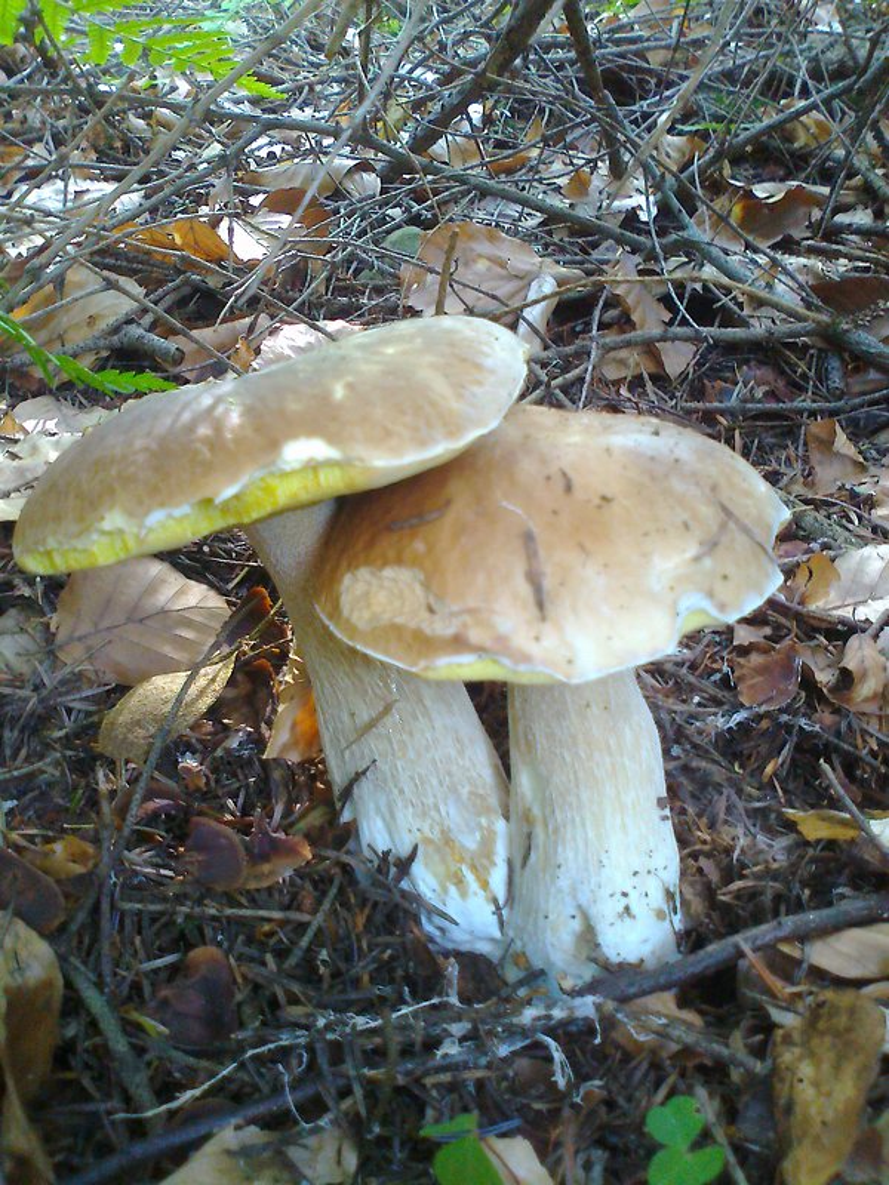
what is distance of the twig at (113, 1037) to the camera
~284 millimeters

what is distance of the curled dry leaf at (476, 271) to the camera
~505 millimeters

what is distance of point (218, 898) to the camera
~329 millimeters

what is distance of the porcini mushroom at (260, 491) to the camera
~254 millimeters

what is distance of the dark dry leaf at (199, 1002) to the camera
~296 millimeters

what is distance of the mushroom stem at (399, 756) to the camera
~332 millimeters

